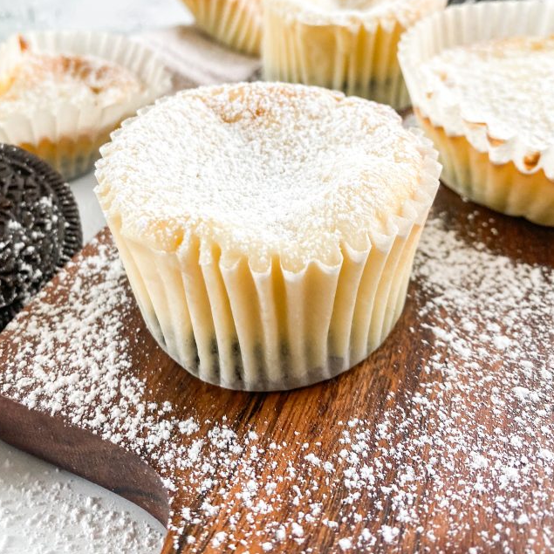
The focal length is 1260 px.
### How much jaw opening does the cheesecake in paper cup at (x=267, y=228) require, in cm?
6.4 centimetres

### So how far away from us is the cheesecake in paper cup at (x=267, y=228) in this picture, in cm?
24.8 centimetres

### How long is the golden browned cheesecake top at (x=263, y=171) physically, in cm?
6.9 centimetres

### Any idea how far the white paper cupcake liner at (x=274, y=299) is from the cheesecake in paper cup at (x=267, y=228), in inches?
0.6 inches

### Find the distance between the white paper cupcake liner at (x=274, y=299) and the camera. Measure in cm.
24.5 centimetres

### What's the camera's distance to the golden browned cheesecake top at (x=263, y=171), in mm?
272 millimetres

